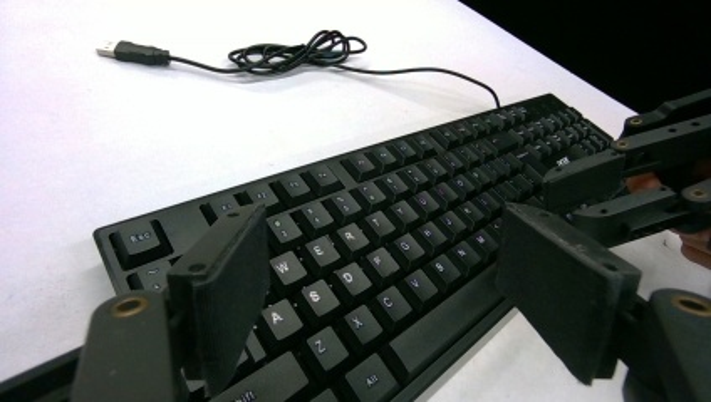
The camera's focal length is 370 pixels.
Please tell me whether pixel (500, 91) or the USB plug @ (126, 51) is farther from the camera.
pixel (500, 91)
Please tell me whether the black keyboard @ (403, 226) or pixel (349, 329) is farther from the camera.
the black keyboard @ (403, 226)
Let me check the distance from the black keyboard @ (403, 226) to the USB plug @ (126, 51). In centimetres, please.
about 23.1 centimetres
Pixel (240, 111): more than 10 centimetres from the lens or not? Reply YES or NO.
YES
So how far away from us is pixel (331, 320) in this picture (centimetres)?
about 15.6 centimetres
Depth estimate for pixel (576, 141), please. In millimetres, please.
about 337 millimetres
